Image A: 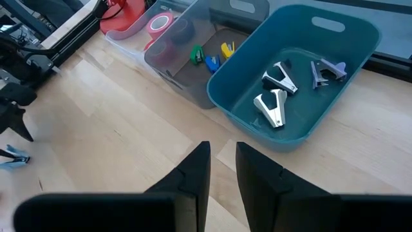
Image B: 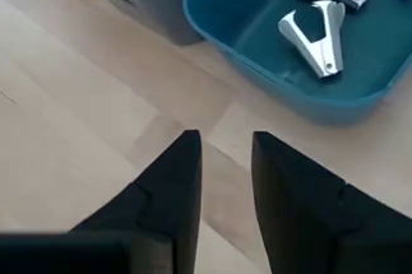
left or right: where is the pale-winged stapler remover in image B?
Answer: right
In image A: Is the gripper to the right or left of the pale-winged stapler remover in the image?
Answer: left
